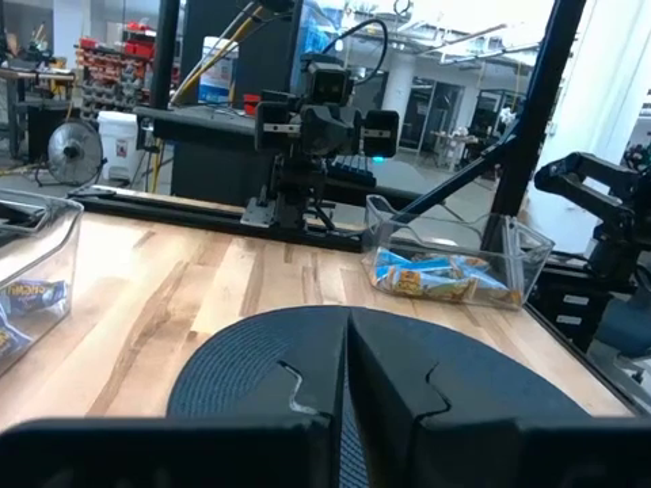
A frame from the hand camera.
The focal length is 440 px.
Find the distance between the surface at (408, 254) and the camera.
Roughly 81.8 cm

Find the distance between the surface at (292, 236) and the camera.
Roughly 93.7 cm

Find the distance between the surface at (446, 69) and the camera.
Roughly 475.8 cm

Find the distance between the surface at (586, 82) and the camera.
Roughly 384.0 cm

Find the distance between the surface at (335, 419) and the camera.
Roughly 6.1 cm

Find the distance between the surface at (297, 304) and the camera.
Roughly 67.0 cm

